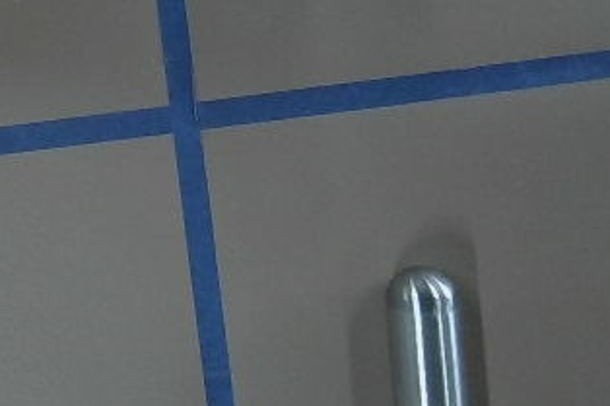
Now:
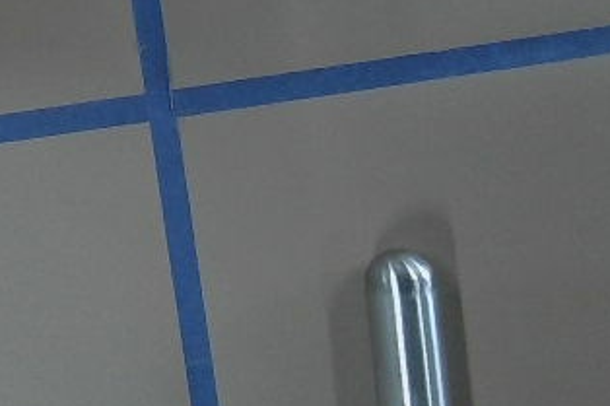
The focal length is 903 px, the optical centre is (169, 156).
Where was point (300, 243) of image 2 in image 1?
[321, 258]
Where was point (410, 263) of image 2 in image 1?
[432, 280]
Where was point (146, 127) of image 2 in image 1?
[170, 138]
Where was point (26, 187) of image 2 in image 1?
[48, 197]
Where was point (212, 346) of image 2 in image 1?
[231, 359]
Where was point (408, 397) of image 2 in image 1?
out of view
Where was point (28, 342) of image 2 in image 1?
[47, 351]
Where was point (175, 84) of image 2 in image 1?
[200, 97]
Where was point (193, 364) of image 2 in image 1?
[211, 376]
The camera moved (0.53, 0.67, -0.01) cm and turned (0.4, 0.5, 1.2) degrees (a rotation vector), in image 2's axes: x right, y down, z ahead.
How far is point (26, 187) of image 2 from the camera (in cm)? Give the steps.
Same point in image 1: (48, 197)
Lens distortion: small
Corrected for the turn = (48, 197) rotated by (-0.4, -0.5, -1.2) degrees = (41, 206)
Parallax in y = 206 − 187 = 19 px
Pixels from centre = 206 − 156 = 50 px
Depth = (focal length × move down − pixels from centre × move ahead) ÷ parallax = (903 × 0.67 − 50 × (-0.01)) ÷ 19 = (605.01 − (-0.5)) ÷ 19 = 605.51 ÷ 19 = 31.9 cm
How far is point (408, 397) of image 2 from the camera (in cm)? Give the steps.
Same point in image 1: out of view, so can't triangulate
Depth ≈ 31.8 cm
